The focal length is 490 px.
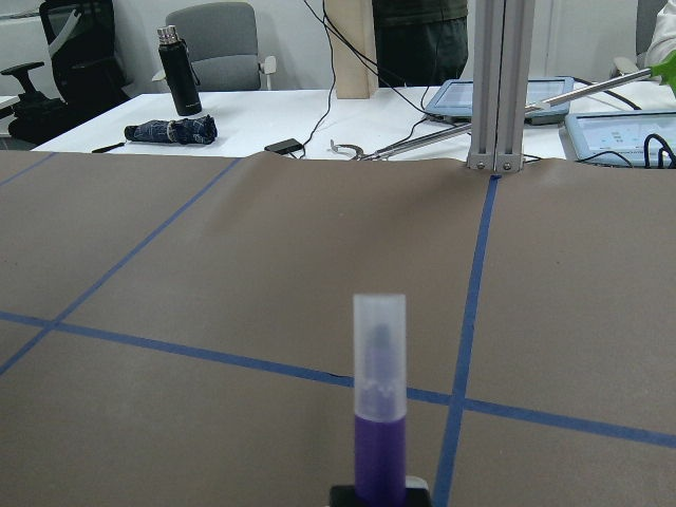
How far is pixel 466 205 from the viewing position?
0.582 meters

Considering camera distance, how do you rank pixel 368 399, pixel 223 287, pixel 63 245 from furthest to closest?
pixel 63 245 → pixel 223 287 → pixel 368 399

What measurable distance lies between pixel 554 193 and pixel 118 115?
1.294 m

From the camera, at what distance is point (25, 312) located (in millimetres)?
515

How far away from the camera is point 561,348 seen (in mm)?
387

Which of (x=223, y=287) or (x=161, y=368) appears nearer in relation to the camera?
(x=161, y=368)

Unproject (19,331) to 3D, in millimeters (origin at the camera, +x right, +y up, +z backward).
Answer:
(-322, -81, -491)

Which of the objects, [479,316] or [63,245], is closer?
[479,316]

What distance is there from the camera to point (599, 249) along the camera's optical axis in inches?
18.95

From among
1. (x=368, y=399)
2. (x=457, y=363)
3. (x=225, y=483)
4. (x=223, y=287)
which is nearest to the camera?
(x=368, y=399)

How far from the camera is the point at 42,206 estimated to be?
73.3cm

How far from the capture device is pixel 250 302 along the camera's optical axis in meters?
0.482

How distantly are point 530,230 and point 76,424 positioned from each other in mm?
464

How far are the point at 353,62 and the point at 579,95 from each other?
1.811 ft

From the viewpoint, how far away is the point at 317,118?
3.954 ft

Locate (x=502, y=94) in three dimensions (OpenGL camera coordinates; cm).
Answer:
(19.5, 18.7, -57.9)

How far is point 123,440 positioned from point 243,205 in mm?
355

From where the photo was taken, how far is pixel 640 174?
58.9 centimetres

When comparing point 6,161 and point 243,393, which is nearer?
point 243,393

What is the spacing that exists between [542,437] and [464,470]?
0.059 meters

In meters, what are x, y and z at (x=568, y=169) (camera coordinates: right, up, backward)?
(0.294, 0.105, -0.620)

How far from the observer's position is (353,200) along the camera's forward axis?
0.627m

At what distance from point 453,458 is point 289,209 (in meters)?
0.386
